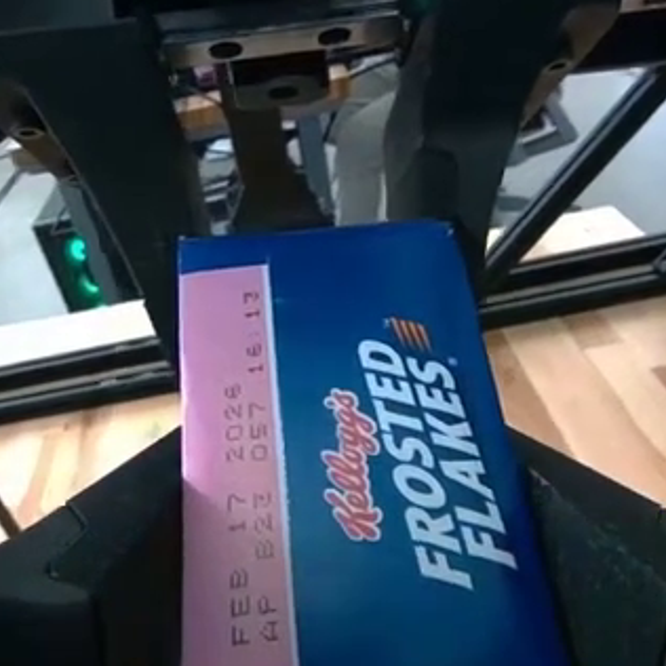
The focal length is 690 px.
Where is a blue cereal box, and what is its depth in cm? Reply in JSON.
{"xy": [365, 599], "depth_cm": 7.5}
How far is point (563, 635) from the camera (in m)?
0.076
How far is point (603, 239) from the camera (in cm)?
69.1
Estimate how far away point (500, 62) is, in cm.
10.3
